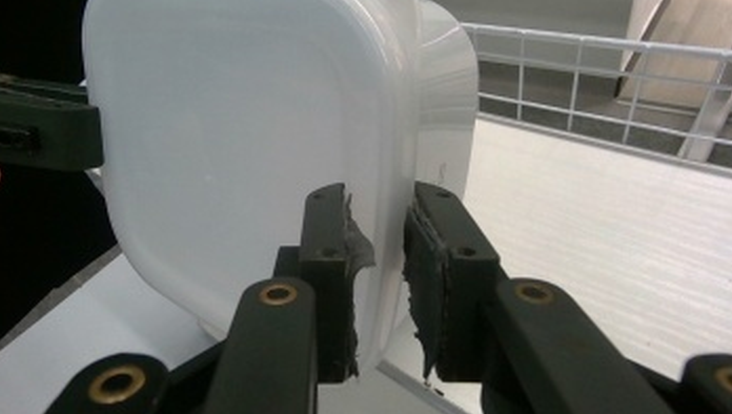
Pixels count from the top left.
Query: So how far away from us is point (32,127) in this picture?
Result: About 14.5 cm.
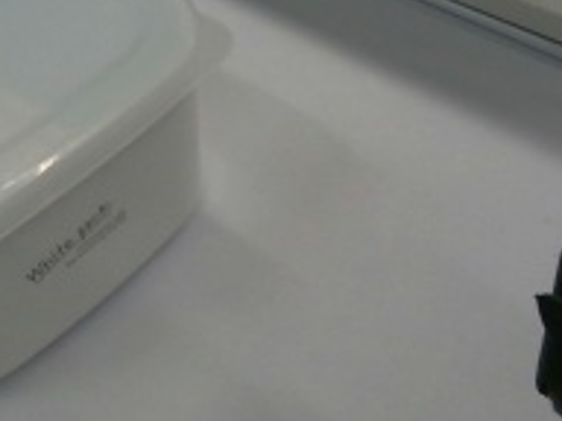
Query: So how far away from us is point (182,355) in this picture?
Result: About 16.9 cm.
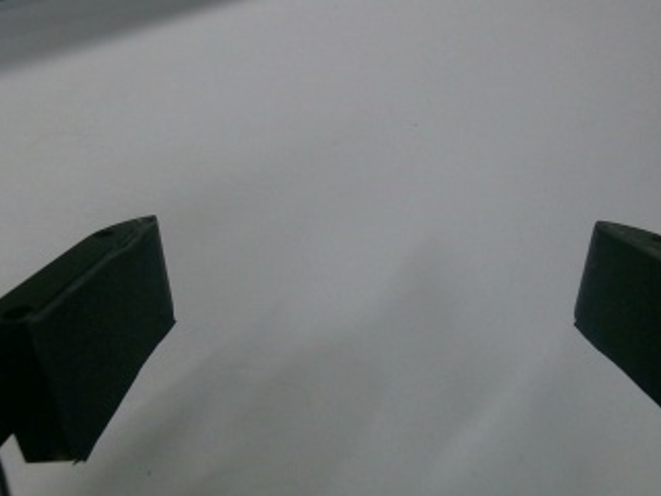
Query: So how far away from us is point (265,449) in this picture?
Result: About 11.3 cm.
